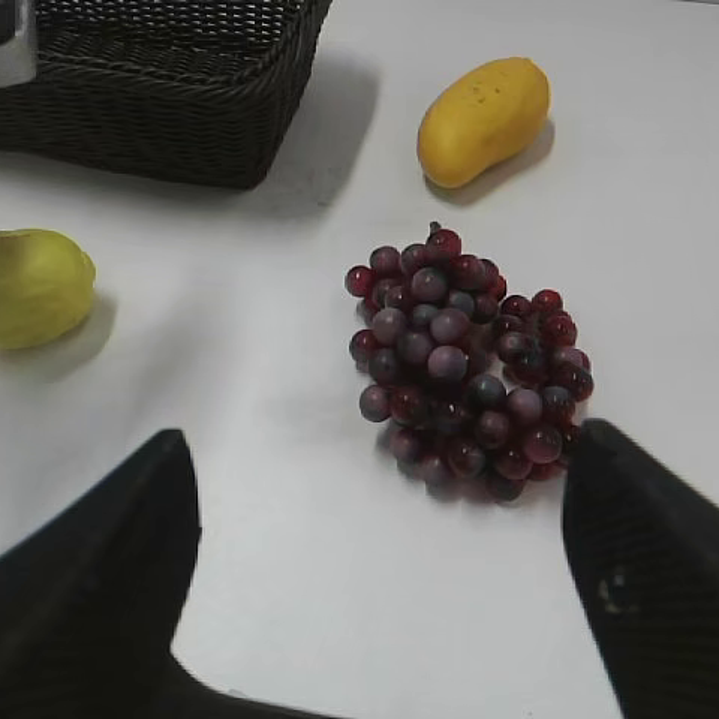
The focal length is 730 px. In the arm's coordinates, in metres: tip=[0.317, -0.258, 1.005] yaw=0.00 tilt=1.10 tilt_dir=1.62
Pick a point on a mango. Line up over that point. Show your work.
Mango: pixel (483, 119)
Spot straight below the gripper: below the picture
Error right in the picture: about 0.048 m
Error up in the picture: about 0.300 m
Picture right, in the arm's axes = (cos(yaw), sin(yaw)) = (cos(0.00), sin(0.00)) = (1.000, 0.000)
Picture up, in the arm's axes = (-sin(yaw), cos(yaw)) = (0.000, 1.000)
Move = error right * picture right + error up * picture up = 0.048 * (1.000, 0.000) + 0.300 * (0.000, 1.000) = (0.048, 0.300) m
Target = tip + move = (0.317, -0.258) + (0.048, 0.300) = (0.365, 0.042) m
Length of the move = sqrt(0.048^2 + 0.300^2) = 0.304 m
Lined up before the move (within 0.02 m)? 0.304 >= 0.02, so no
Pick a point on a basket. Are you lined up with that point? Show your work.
Basket: pixel (152, 77)
Spot straight below the gripper: below the picture
Error right in the picture: about -0.125 m
Error up in the picture: about 0.292 m
Picture right, in the arm's axes = (cos(yaw), sin(yaw)) = (cos(0.00), sin(0.00)) = (1.000, 0.000)
Picture up, in the arm's axes = (-sin(yaw), cos(yaw)) = (0.000, 1.000)
Move = error right * picture right + error up * picture up = -0.125 * (1.000, 0.000) + 0.292 * (0.000, 1.000) = (-0.125, 0.292) m
Target = tip + move = (0.317, -0.258) + (-0.125, 0.292) = (0.192, 0.034) m
Length of the move = sqrt((-0.125)^2 + 0.292^2) = 0.318 m
Lined up (within 0.02 m)? 0.318 >= 0.02, so no
